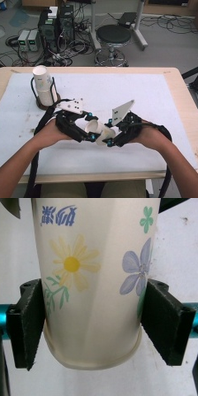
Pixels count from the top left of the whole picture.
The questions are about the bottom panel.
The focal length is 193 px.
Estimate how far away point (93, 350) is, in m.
0.10
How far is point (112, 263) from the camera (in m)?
0.08
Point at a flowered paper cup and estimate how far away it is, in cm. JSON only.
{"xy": [97, 273], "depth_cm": 8.2}
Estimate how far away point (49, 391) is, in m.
0.18
